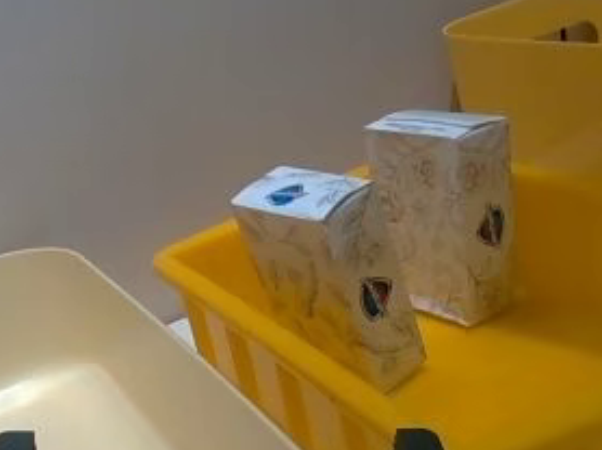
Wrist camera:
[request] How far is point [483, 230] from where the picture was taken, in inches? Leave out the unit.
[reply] 16.6
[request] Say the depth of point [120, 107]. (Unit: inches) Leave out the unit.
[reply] 18.7
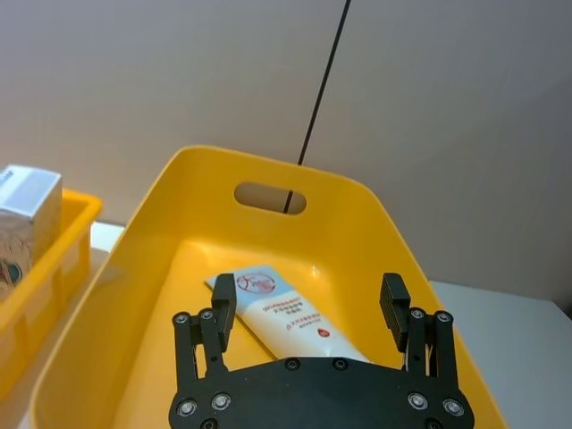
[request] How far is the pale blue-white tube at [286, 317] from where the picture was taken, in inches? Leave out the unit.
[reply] 11.7
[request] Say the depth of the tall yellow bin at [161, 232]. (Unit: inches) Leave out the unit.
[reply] 12.1
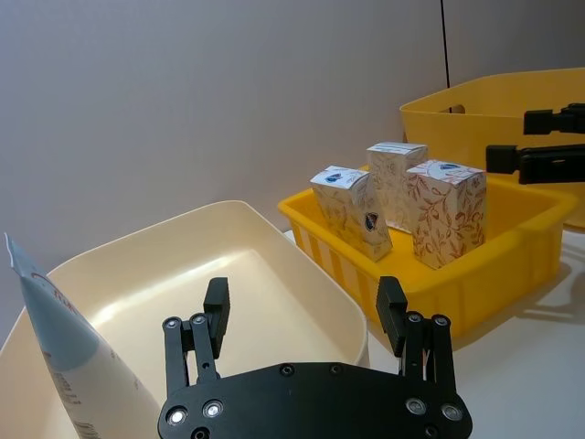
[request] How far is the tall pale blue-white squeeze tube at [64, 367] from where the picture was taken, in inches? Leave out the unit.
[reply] 7.3
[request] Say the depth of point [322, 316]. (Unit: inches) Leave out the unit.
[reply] 11.9
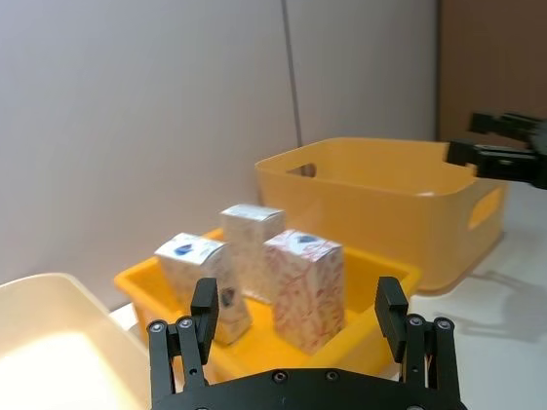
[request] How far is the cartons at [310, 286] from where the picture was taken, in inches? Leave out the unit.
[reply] 12.0
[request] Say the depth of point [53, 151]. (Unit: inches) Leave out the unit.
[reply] 15.3
